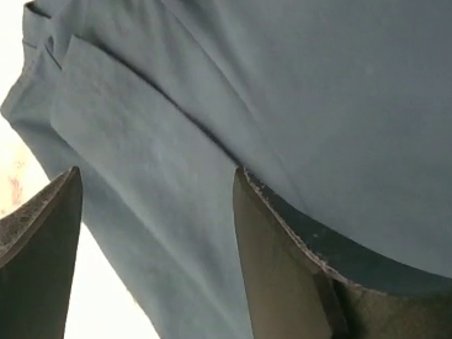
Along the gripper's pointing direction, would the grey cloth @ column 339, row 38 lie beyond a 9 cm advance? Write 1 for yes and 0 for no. 0
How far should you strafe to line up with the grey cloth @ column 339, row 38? Right: 2.9 in.
